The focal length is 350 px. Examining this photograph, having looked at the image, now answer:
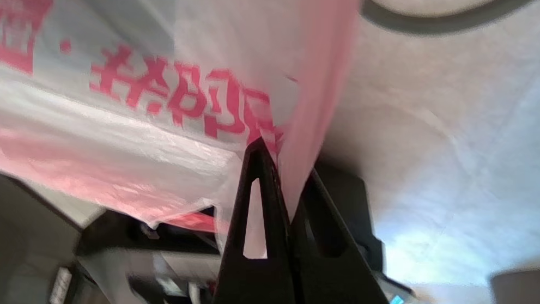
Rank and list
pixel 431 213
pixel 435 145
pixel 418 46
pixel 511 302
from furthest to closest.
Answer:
pixel 511 302, pixel 431 213, pixel 435 145, pixel 418 46

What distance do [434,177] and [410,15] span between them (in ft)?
1.181

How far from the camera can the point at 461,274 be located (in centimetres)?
103.5

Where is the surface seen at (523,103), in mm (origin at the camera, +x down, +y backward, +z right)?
(-68, -504, 352)

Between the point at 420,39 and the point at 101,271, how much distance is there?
51.6 cm

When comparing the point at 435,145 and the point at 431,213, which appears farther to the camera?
the point at 431,213

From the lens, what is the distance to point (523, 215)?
75.1 centimetres

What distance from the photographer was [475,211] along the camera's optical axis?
753mm

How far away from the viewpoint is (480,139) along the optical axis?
1.876ft

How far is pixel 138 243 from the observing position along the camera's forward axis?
1.345 feet

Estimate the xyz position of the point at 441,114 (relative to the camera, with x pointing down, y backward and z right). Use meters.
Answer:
(-0.056, -0.532, 0.253)

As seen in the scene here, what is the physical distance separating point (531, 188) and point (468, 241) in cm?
24.4

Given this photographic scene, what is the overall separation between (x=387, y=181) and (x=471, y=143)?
159 millimetres

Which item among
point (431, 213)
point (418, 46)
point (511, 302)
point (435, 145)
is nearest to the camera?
point (418, 46)

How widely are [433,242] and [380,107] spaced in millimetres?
527

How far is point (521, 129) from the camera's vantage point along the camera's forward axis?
0.547m

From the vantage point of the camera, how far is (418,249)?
0.921m

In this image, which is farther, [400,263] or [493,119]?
[400,263]

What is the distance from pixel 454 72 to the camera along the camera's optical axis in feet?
1.532

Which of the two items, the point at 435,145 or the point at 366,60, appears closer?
the point at 366,60

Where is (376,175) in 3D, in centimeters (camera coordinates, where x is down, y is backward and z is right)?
(4.4, -67.2, 20.1)

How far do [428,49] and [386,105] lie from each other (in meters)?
0.104

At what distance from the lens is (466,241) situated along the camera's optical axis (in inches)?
34.04
